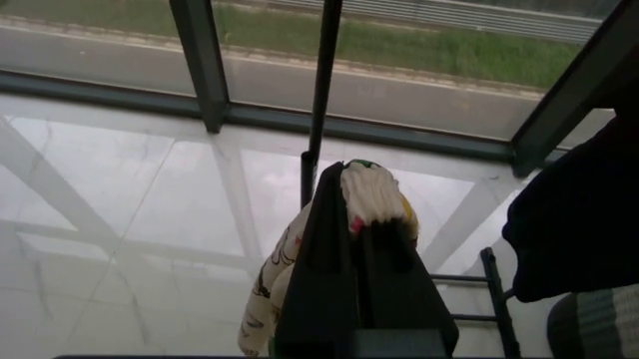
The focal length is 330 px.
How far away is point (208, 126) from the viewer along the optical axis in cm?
118.2

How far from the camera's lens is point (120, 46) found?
3.849ft

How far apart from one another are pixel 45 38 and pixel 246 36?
0.765m

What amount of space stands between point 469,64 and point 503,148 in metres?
0.370

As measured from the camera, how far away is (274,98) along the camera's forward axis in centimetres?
125.6

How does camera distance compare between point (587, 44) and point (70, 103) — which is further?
point (70, 103)

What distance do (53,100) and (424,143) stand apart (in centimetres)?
145.0

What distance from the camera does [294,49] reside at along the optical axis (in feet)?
3.667

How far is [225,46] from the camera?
3.698 ft

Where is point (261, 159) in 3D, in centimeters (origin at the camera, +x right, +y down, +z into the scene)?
(-19.9, -8.1, 117.1)

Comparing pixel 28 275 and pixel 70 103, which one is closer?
pixel 28 275

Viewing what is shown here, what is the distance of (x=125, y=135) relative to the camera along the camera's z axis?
1189 mm

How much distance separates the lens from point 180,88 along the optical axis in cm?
126.0

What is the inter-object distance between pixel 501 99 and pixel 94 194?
141.4 centimetres

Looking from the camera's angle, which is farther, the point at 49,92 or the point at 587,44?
the point at 49,92

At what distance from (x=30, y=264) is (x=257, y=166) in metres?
0.701

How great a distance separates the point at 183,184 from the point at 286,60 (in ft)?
1.829

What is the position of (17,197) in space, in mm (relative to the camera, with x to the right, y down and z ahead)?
(-939, 51, 1019)

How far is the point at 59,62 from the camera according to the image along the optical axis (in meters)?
1.272

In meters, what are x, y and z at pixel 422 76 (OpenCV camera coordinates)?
(0.369, -0.367, 1.130)

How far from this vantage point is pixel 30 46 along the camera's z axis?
1235mm
